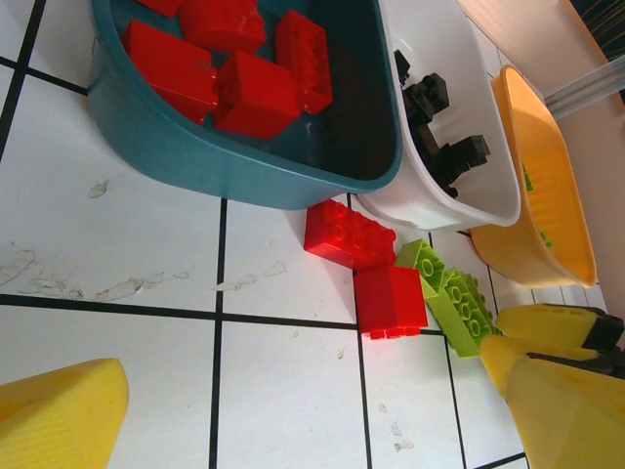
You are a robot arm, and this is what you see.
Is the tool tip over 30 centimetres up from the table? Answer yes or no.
no
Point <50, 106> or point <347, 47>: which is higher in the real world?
point <347, 47>
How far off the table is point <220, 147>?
about 6.6 centimetres
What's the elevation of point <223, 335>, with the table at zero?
about 0.0 centimetres
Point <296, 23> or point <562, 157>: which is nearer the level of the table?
point <296, 23>
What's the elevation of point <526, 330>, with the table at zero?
about 5.0 centimetres
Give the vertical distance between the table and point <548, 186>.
about 3.3 centimetres
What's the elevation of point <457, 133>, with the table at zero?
about 2.3 centimetres
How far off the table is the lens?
about 17.9 centimetres
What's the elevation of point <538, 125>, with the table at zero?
about 4.3 centimetres
